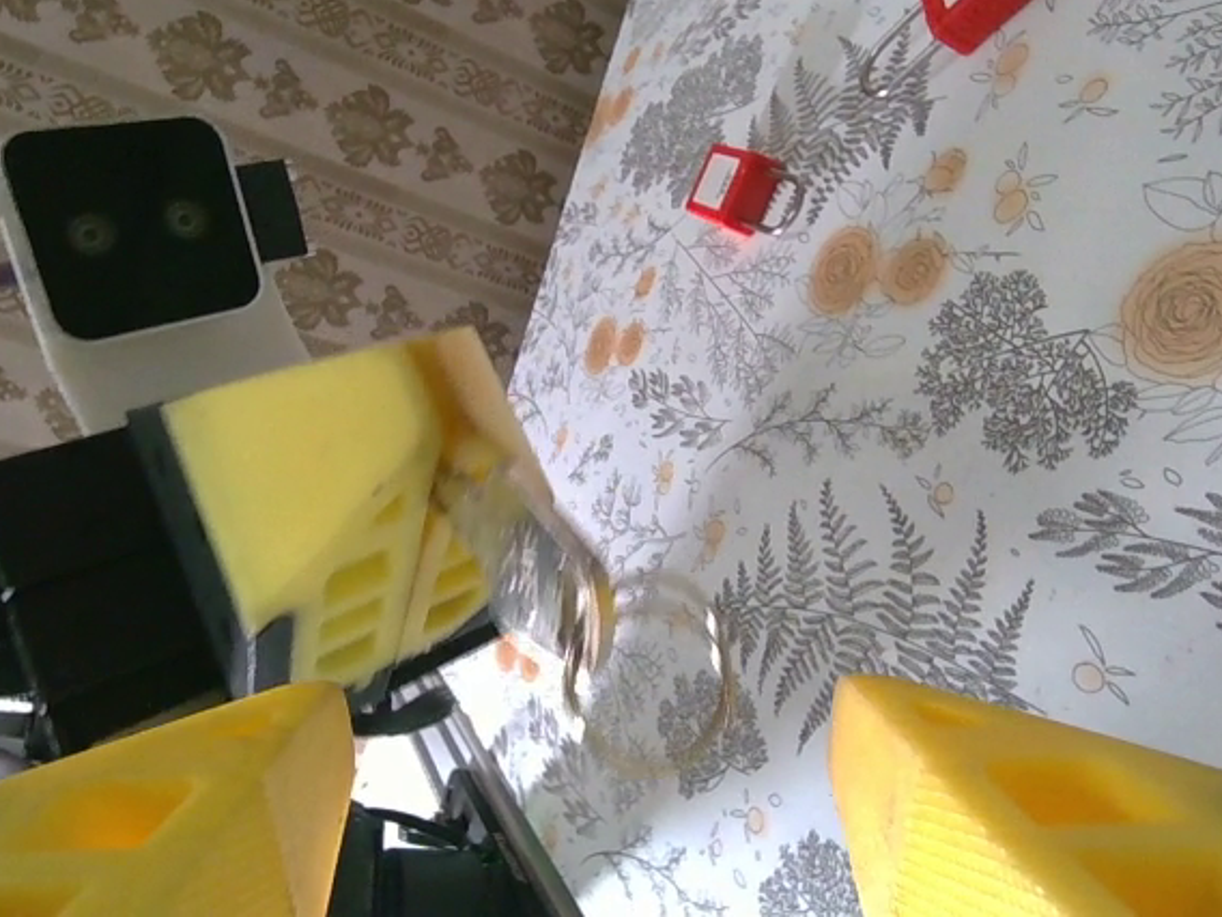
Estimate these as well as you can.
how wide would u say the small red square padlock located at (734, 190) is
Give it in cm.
approx. 3.8 centimetres

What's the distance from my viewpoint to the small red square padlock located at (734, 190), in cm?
approx. 41.6 centimetres

